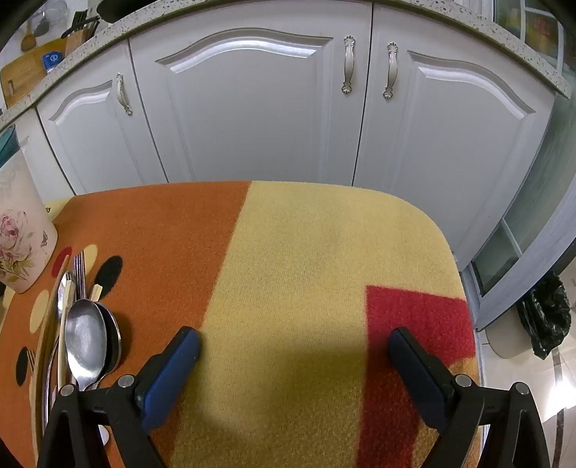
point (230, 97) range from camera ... 38.5 centimeters.
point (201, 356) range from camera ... 10.1 centimeters.
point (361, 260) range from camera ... 13.9 centimeters.
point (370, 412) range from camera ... 8.0 centimeters.
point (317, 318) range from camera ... 11.4 centimeters.
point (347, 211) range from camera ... 16.9 centimeters.
